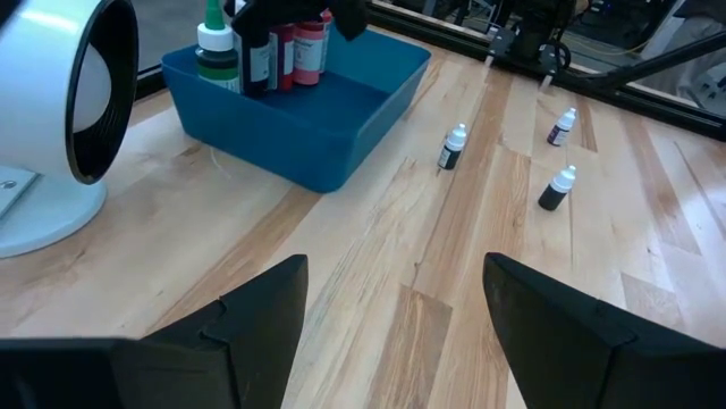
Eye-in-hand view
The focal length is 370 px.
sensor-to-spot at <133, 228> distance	10 inches.
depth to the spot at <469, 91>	22 inches.
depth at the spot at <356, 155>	13 inches.
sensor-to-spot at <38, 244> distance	9 inches.
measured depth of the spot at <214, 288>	9 inches.
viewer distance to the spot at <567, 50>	26 inches.
